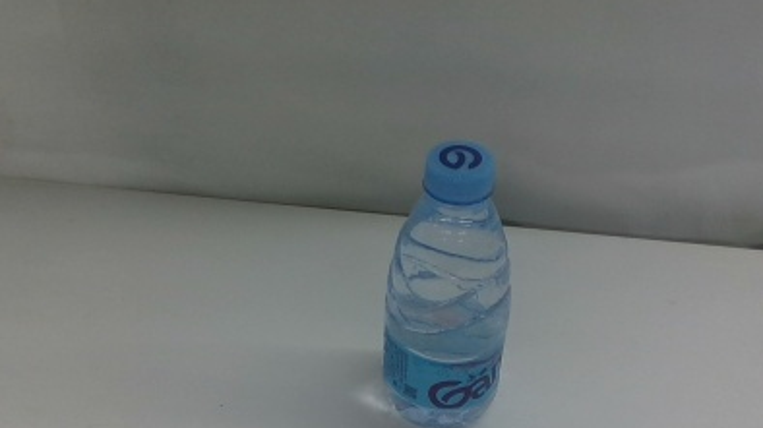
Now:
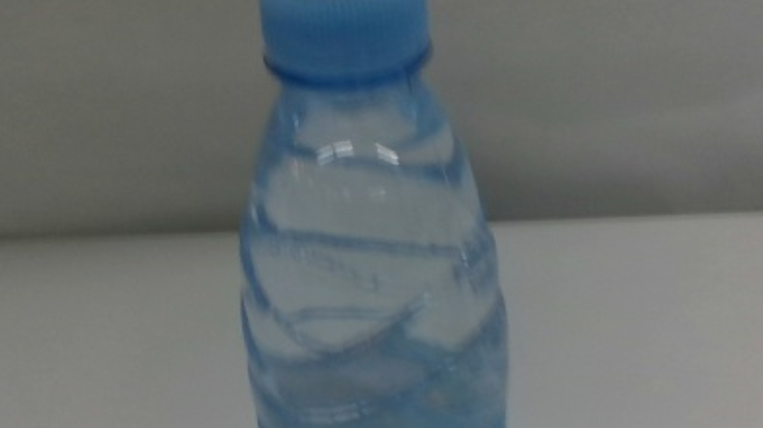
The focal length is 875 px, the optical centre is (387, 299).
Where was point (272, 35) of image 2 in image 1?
[431, 177]
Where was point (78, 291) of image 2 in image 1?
[262, 236]
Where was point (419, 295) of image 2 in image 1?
[472, 281]
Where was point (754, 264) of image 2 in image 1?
[666, 275]
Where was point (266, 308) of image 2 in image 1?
[402, 275]
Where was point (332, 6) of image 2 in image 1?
[457, 175]
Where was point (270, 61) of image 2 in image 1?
[427, 188]
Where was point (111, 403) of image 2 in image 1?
[287, 306]
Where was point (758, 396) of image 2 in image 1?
[644, 351]
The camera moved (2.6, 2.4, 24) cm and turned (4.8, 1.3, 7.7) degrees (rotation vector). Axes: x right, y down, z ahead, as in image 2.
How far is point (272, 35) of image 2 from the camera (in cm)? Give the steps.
Match in image 1: (431, 177)
Lens distortion: small
Without the rotation = (431, 177) rotated by (-4.8, -1.3, -7.7) degrees = (399, 247)
Shift in y = 247 - 35 = 212 px
Pixels from centre = 247 - 299 = -52 px
Depth = (focal length × move down - pixels from centre × move ahead) / shift = (875 × 2.4 - (-52) × 24) / 212 = (2100 - (-1248)) / 212 = 3348 / 212 = 15.8 cm
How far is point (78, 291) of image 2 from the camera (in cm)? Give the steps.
Match in image 1: (262, 236)
Lens distortion: small
Without the rotation = (262, 236) rotated by (-4.8, -1.3, -7.7) degrees = (240, 328)
Shift in x = 240 - 78 = 162 px
Pixels from centre = 240 - 387 = -147 px
Depth = (focal length × move right - pixels from centre × move ahead) / shift = (875 × 2.6 - (-147) × 24) / 162 = (2275 - (-3528)) / 162 = 5803 / 162 = 35.8 cm
